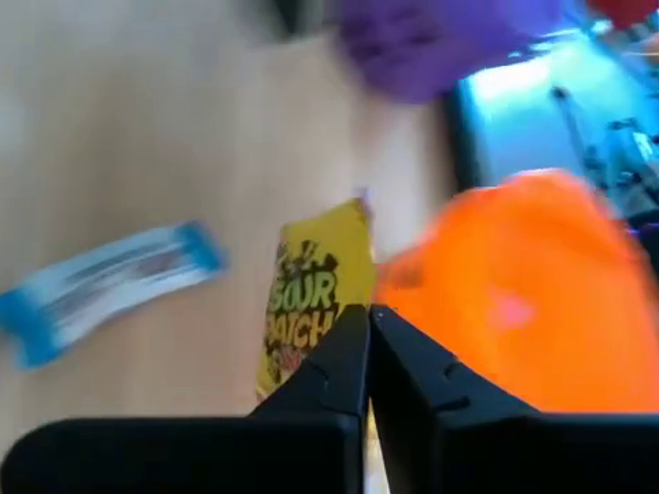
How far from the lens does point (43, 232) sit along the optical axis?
0.183m

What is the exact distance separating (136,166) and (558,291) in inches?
9.71

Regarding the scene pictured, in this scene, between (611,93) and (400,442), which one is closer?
(400,442)

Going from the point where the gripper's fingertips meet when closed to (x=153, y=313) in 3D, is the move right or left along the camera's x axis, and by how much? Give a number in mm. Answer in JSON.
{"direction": "left", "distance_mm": 90}

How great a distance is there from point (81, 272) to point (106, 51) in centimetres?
11.4

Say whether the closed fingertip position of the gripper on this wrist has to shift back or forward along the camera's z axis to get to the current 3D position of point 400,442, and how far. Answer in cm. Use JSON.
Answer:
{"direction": "back", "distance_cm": 3.3}

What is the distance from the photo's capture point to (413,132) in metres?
0.353

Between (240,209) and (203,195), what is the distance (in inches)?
0.83

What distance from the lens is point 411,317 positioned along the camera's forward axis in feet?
0.668

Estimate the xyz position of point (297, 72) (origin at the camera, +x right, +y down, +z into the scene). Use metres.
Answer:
(-0.021, -0.116, 0.296)

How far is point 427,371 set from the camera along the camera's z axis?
0.233 ft

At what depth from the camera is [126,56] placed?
0.227 metres

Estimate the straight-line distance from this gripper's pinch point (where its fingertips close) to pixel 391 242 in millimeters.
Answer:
199

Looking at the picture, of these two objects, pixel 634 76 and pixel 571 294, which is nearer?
pixel 571 294

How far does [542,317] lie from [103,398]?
0.245 metres

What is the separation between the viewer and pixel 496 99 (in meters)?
2.288

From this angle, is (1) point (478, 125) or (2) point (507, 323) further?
(1) point (478, 125)

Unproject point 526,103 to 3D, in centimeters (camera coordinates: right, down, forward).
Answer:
(109.4, -79.7, 246.7)

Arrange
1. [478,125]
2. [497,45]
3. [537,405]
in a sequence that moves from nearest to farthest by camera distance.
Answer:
[537,405] < [497,45] < [478,125]

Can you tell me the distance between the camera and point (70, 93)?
20.5 cm

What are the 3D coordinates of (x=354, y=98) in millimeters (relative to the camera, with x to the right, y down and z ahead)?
(18, -108, 322)

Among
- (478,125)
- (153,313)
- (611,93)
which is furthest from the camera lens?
(611,93)

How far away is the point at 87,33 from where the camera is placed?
0.217 metres

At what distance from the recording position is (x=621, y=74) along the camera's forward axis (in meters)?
3.587

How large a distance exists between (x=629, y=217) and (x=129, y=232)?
2.877 m

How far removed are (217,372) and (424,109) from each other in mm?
271

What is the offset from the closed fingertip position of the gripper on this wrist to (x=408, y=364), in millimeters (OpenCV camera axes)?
(2, 1, -35)
